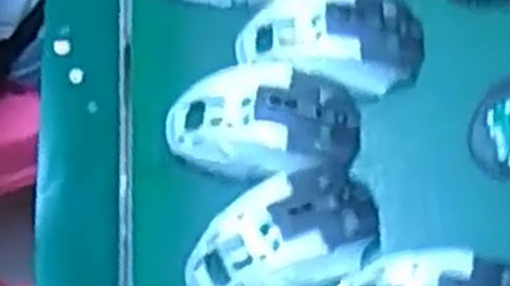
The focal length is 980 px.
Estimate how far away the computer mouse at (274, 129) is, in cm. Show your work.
Endpoints: (164, 130), (359, 111)
Physical span ~ 12.0 cm
Span in pixels = sqrt((359 - 164)**2 + (130 - 111)**2) = 196 px
Depth = focal length * physical span / span in pixels = 980 * 12.0 / 196 = 60.0 cm
